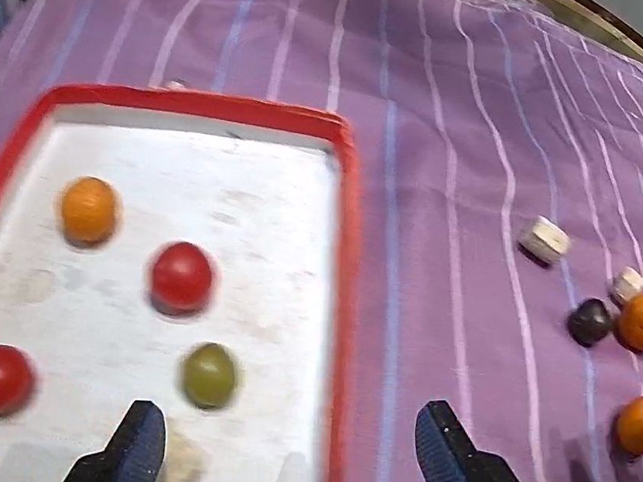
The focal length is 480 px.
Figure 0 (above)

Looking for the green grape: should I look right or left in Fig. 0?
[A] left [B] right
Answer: A
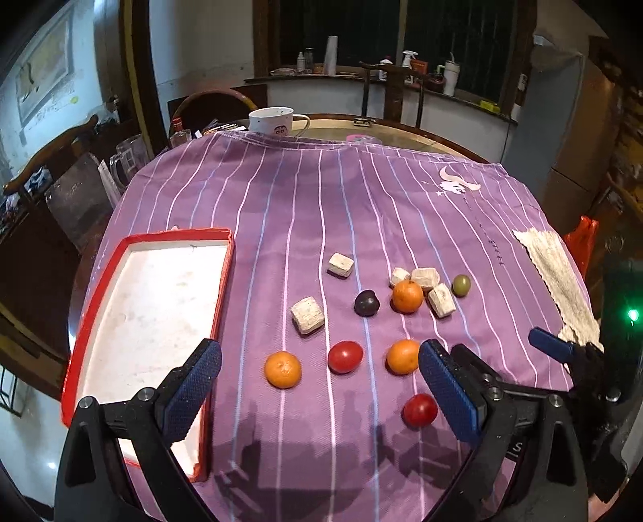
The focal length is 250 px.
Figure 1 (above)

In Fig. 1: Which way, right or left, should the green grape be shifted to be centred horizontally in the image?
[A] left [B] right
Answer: A
